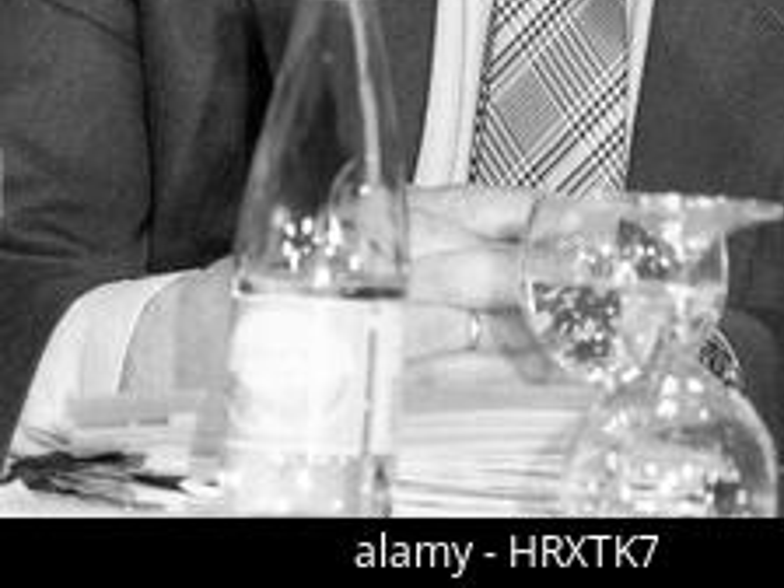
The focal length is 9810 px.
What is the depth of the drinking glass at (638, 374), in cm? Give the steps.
Endpoints: (652, 194), (652, 517)
Real span ~ 10.7 cm
Apparent span = 517 - 194 = 323 px
Distance = focal length * real span / apparent span = 9810 * 10.7 / 323 = 325.0 cm
